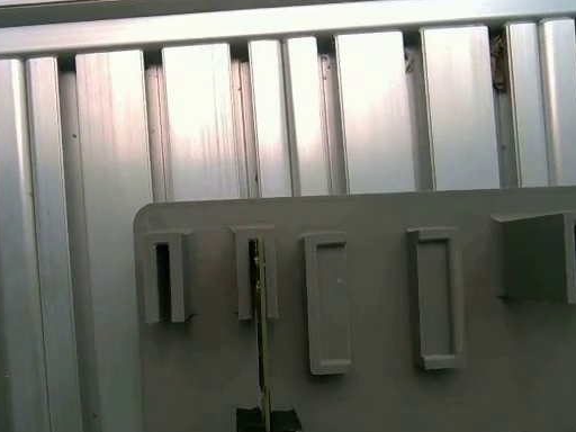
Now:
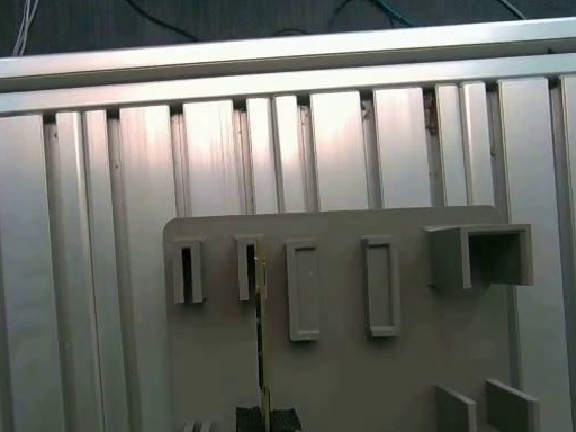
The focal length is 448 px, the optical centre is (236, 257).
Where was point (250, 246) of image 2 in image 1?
[252, 242]
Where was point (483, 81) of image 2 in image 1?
[571, 17]
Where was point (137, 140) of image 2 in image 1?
[100, 98]
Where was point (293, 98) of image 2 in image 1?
[311, 41]
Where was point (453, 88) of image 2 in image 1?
[531, 27]
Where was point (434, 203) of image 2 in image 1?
[505, 185]
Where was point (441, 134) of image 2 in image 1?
[514, 91]
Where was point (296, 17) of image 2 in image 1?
hidden
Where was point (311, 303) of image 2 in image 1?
[339, 322]
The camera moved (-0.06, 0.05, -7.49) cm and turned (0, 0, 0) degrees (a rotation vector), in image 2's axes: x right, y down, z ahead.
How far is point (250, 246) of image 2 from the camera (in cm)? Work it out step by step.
Same point in image 1: (252, 242)
Lens distortion: small
Without the rotation = (252, 242) rotated by (0, 0, 0) degrees = (252, 242)
Disparity in y = 242 - 246 = -4 px, too small to triangulate
Depth by eye ≈ 25.0 cm
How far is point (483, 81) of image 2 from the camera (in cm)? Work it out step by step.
Same point in image 1: (571, 17)
Lens distortion: small
Without the rotation = (571, 17) rotated by (0, 0, 0) degrees = (571, 17)
Disparity in x = 571 - 483 = 88 px
Pixels from centre = 571 - 236 = 335 px
Depth = (focal length * move right - pixels from centre * move ahead) / disparity = (448 * (-0.06) - 335 * (-7.49)) / 88 = (-26.88 - (-2509.15)) / 88 = 2482.27 / 88 = 28.2 cm
